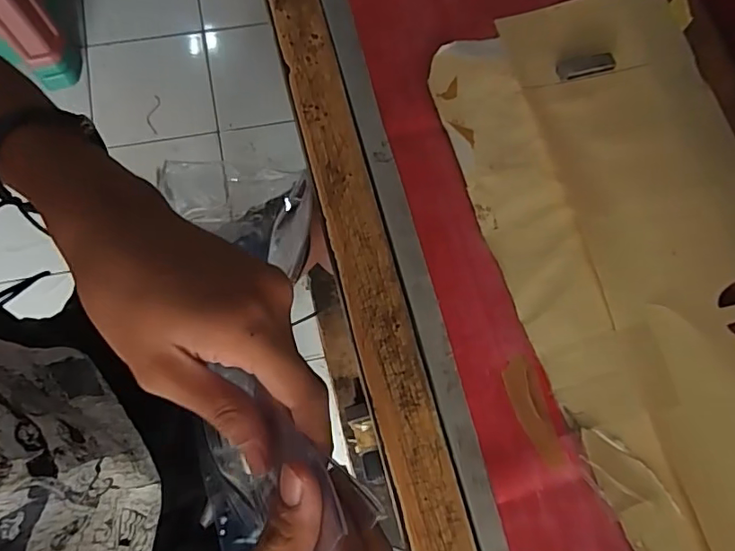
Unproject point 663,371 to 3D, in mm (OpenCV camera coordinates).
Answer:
(165, 54, 298)

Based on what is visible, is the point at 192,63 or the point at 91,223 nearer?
the point at 91,223

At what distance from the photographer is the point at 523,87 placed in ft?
1.118

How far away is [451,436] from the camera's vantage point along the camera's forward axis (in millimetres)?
285

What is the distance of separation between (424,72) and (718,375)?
0.809ft

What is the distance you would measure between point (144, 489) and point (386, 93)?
0.314 m

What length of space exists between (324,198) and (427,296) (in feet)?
0.282

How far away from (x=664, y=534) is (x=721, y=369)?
0.316 ft

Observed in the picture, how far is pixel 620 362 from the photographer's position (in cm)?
29.7

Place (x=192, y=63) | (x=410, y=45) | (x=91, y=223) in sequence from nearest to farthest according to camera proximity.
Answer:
(x=91, y=223) < (x=410, y=45) < (x=192, y=63)

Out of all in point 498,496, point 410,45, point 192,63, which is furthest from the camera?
point 192,63

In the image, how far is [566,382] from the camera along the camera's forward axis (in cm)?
29.3

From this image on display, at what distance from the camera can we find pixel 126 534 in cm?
35.3

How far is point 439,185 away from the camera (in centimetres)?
32.4

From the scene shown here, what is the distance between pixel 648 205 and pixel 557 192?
0.056 meters

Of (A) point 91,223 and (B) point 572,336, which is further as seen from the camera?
(B) point 572,336

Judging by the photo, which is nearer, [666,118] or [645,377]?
[645,377]

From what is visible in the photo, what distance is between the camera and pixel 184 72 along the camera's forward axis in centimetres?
141.4

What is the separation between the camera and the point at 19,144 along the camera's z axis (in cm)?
23.9

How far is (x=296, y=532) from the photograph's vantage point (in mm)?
181

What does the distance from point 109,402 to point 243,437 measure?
0.228 metres

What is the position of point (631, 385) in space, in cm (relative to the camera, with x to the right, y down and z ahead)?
(14.5, 6.1, 29.4)

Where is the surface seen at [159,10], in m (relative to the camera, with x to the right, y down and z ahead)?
(-0.583, -0.741, 1.441)
